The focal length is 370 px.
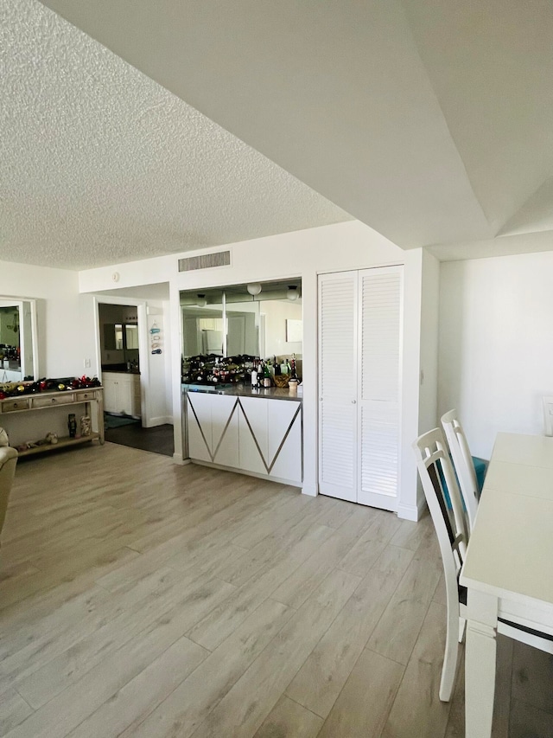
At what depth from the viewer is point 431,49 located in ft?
2.85

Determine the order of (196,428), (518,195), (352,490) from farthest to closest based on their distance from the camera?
1. (196,428)
2. (352,490)
3. (518,195)

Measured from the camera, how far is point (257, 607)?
2037 mm

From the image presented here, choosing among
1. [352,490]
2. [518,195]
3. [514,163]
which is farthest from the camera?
[352,490]

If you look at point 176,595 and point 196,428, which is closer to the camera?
point 176,595

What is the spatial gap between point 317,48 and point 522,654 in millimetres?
2433

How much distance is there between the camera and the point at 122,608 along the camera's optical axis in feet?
6.70

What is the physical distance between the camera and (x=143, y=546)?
8.70 ft

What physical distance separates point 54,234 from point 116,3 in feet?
10.9

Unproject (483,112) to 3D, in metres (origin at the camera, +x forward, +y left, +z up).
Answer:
(1.17, -0.65, 0.80)

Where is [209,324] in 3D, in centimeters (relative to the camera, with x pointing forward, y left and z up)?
(461, 82, 55)

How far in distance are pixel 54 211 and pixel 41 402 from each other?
105 inches

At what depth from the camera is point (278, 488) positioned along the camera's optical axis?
12.0ft

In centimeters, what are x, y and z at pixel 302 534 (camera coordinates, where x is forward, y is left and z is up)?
(279, -20, -123)

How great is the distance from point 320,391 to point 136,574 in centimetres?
197

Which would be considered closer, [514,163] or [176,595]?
[514,163]

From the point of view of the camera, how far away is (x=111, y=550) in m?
2.60

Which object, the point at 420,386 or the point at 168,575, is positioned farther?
the point at 420,386

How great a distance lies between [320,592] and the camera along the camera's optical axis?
7.06 feet

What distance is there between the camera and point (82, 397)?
5.06 m

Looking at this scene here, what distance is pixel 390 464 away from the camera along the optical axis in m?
3.08

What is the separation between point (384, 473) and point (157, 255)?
3.36 metres

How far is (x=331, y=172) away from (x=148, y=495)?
10.4ft
